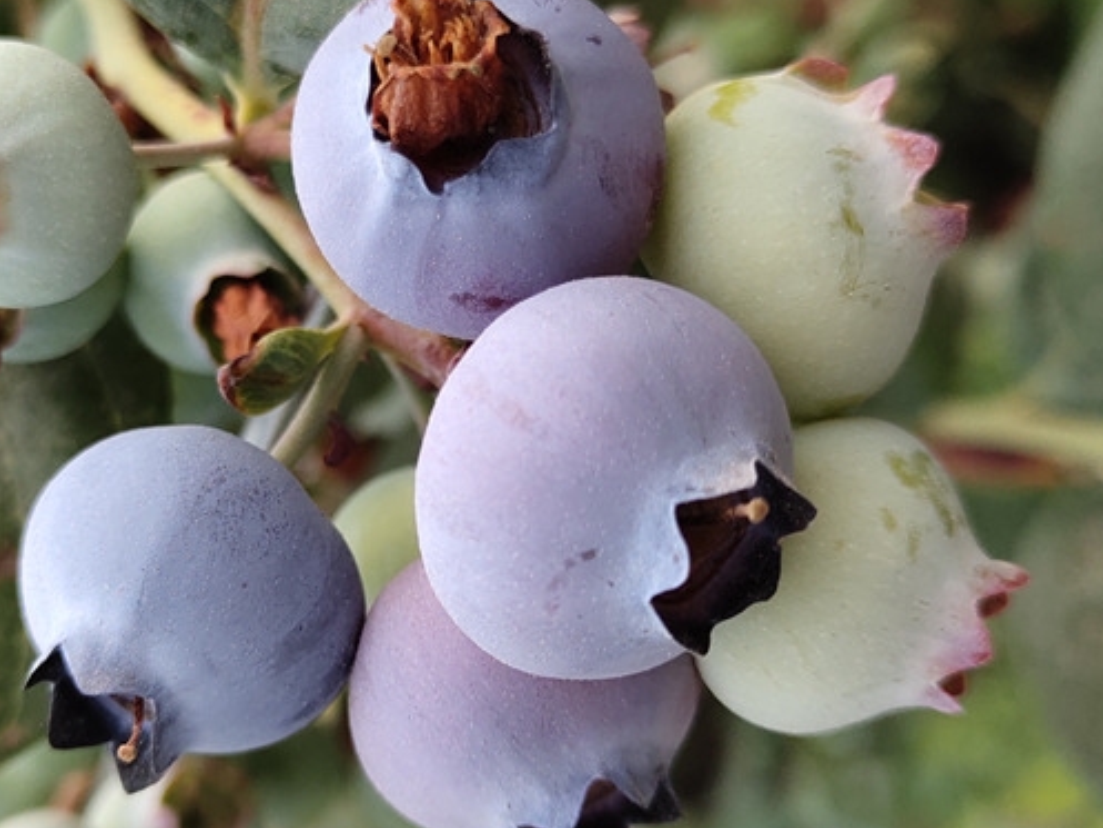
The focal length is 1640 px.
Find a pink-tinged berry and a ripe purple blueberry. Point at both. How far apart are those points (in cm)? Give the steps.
Pink-tinged berry: pixel (804, 227), depth ~ 6.2 cm
Ripe purple blueberry: pixel (606, 480), depth ~ 5.4 cm
Gap in the image plane ~ 1.2 cm
Depth gap = 6.2 - 5.4 = 0.8 cm
Straight-line distance = sqrt(gap in the image plane**2 + depth gap**2) = sqrt(1.2**2 + 0.8**2) = 1.4 cm
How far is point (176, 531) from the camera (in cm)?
6.1
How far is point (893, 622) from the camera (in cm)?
6.0
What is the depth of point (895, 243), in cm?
6.4
